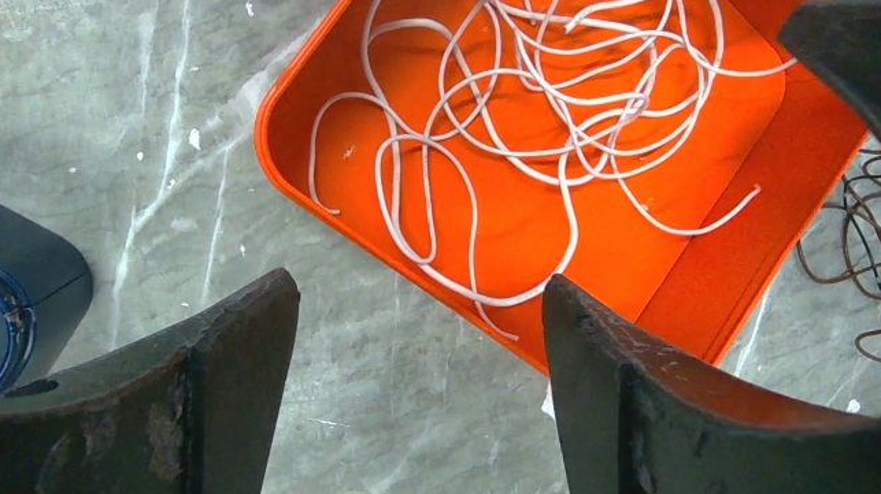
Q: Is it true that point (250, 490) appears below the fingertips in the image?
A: Yes.
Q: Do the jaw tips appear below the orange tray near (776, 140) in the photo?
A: Yes.
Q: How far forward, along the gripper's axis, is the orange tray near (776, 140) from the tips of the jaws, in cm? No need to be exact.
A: 12 centimeters more.
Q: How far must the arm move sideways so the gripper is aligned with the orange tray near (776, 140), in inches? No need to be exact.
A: Should be 6 inches right.
